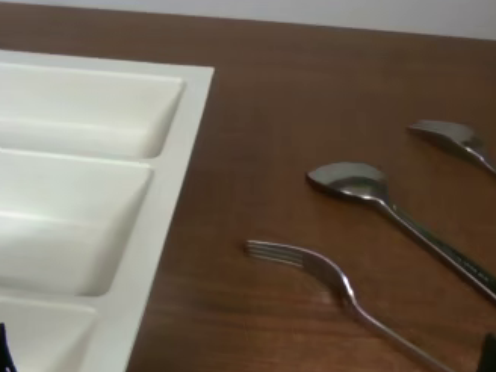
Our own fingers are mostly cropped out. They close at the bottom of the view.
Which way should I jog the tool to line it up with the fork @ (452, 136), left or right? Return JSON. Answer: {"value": "right"}
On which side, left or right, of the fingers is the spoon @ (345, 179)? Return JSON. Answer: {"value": "right"}
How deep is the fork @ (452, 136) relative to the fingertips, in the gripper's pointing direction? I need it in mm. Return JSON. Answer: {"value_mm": 305}
